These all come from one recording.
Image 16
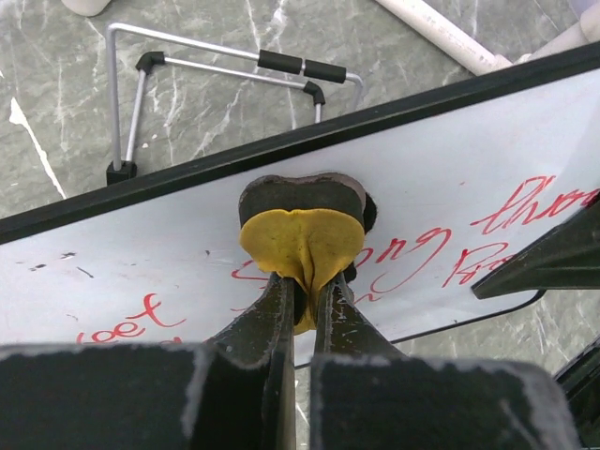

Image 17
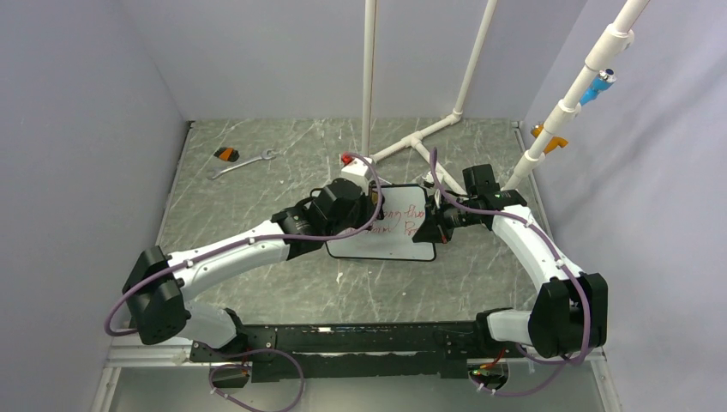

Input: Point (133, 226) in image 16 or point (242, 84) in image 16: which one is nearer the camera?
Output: Point (133, 226) in image 16
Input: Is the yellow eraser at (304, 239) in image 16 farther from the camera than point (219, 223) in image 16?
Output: No
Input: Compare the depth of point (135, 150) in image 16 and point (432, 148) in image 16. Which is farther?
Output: Point (135, 150) in image 16
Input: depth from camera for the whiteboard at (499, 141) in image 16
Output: 12.3 cm
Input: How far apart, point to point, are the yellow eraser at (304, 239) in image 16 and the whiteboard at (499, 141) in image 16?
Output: 6.9 cm
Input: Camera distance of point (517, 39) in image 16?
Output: 44.9 cm
